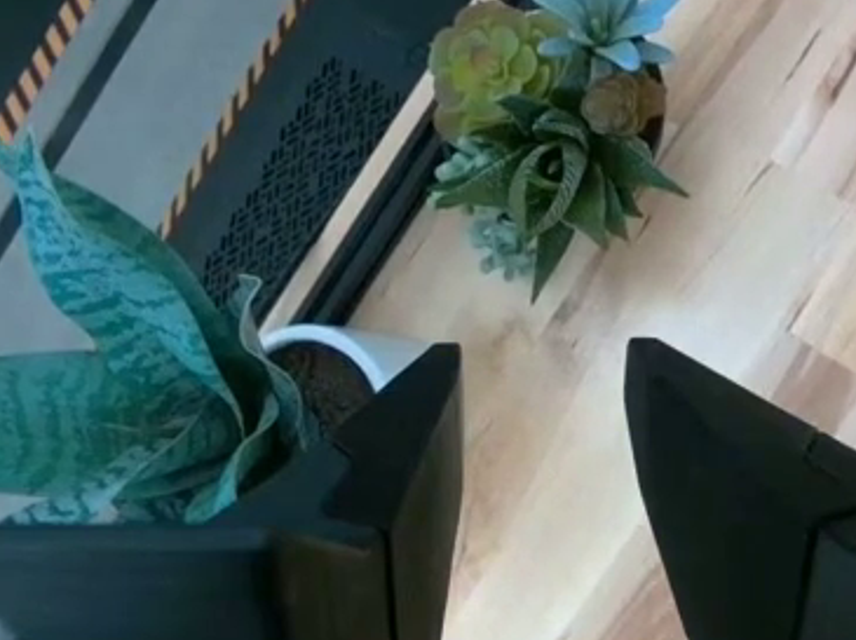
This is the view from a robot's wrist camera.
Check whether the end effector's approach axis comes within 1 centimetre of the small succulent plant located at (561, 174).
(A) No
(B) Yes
(A) No
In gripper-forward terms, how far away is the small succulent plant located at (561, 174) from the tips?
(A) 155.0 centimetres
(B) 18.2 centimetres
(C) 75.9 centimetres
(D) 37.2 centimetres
(B) 18.2 centimetres
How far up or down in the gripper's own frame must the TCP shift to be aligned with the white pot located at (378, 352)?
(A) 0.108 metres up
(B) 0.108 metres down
(B) 0.108 metres down
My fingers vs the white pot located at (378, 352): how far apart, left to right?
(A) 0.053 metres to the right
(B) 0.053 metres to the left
(B) 0.053 metres to the left
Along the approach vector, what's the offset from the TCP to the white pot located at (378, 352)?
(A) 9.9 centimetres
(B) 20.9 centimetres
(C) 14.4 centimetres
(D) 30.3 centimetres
(B) 20.9 centimetres
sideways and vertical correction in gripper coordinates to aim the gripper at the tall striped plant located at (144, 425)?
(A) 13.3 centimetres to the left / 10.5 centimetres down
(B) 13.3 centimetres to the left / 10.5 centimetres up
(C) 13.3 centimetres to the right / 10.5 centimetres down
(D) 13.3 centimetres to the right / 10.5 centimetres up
(A) 13.3 centimetres to the left / 10.5 centimetres down
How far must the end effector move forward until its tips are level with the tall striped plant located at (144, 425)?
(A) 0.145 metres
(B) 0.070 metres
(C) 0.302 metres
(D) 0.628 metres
(A) 0.145 metres
